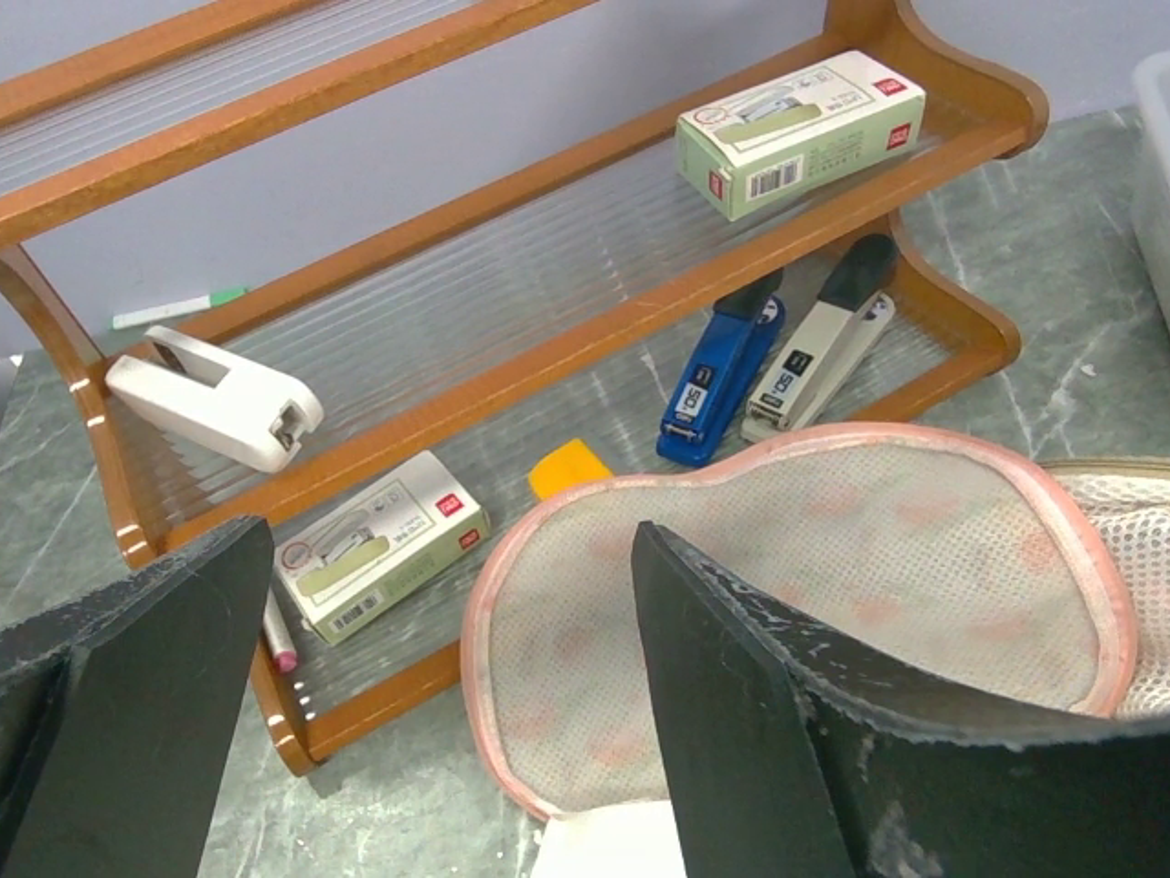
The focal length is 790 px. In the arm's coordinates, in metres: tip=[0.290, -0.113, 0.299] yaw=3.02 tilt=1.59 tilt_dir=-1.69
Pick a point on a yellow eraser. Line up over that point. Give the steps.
Yellow eraser: pixel (567, 467)
Going straight down, the gripper lands at: (559, 874)
Offset right in the picture ≈ 0.018 m
Offset up in the picture ≈ 0.209 m
Picture right, in the arm's axes = (cos(yaw), sin(yaw)) = (cos(3.02), sin(3.02)) = (-0.993, 0.121)
Picture up, in the arm's axes = (-sin(yaw), cos(yaw)) = (-0.121, -0.993)
Move = offset right * picture right + offset up * picture up = 0.018 * (-0.993, 0.121) + 0.209 * (-0.121, -0.993) = (-0.043, -0.205) m
Target = tip + move = (0.290, -0.113) + (-0.043, -0.205) = (0.247, -0.318) m
Length of the move = sqrt((-0.043)^2 + (-0.205)^2) = 0.209 m
Lined up before moving (within 0.02 m)? 0.209 >= 0.02, so no
